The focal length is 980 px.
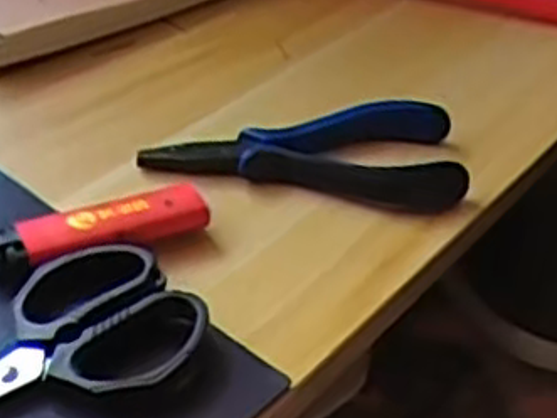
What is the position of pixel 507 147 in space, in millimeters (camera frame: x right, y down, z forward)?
(99, -27, 429)

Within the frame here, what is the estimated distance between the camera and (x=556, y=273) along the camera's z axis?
4.716ft

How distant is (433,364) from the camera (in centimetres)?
141.0

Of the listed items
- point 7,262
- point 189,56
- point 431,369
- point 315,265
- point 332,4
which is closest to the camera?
point 7,262

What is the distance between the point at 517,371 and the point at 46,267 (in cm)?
127.6

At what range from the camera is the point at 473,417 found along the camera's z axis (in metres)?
1.426

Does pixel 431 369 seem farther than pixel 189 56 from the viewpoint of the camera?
Yes

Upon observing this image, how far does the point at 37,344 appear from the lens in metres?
0.290

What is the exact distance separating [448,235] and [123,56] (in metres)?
0.172

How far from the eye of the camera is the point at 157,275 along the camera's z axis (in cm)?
31.5

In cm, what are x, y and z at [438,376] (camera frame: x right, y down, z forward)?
(22.4, 23.4, 140.9)

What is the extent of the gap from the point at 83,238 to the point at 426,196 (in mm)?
135

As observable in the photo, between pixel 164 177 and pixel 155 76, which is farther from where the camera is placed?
pixel 155 76

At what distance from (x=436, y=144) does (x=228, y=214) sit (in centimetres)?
10.3

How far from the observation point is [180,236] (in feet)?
1.110

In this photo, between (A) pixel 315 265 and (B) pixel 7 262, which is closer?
(B) pixel 7 262

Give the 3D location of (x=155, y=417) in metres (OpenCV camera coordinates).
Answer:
(-0.036, 0.060, 0.289)

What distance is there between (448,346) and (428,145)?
1061 mm

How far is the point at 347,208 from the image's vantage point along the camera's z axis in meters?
0.368

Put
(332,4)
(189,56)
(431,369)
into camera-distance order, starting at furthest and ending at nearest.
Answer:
(431,369) → (332,4) → (189,56)

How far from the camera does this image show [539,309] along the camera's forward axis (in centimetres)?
150.5

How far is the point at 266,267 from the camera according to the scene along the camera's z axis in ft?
1.123

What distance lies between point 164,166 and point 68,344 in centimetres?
10.3
